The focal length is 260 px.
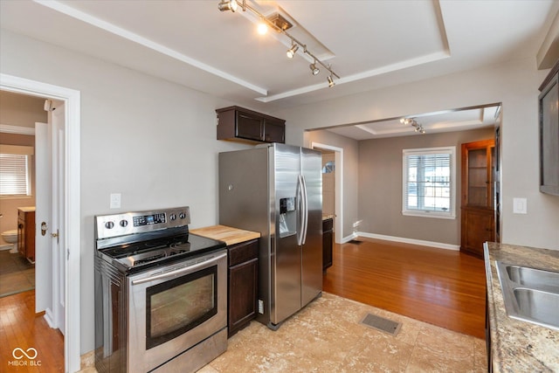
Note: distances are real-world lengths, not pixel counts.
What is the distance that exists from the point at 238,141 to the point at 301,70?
1.17m

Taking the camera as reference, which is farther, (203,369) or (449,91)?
(449,91)

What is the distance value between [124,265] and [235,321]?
117 centimetres

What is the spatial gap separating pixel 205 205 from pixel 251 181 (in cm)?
68

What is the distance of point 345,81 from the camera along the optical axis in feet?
8.82

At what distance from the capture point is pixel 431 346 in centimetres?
225

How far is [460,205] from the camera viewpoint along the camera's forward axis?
205 inches

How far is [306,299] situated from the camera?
2881 millimetres

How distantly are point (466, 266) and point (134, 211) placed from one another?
4.90m

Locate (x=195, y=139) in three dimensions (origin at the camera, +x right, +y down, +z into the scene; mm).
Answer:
(-923, -516, 2854)

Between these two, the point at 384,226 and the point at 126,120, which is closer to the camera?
the point at 126,120

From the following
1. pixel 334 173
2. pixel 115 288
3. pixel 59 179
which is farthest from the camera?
pixel 334 173

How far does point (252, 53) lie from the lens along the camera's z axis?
220 cm

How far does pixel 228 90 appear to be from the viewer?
290cm

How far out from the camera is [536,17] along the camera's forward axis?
1.61 meters

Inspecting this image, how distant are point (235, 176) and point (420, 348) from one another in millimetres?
2327

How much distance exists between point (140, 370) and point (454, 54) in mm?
3248

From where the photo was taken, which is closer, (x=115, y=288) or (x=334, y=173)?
(x=115, y=288)

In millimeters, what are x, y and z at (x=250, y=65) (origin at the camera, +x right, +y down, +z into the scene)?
(-272, -1122, 2426)

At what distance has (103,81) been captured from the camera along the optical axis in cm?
215

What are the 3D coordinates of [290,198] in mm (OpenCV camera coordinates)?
(111, 124, 2648)

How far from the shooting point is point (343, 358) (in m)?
2.12

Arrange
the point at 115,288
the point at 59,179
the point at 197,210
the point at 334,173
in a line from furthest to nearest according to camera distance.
the point at 334,173 > the point at 197,210 > the point at 59,179 > the point at 115,288
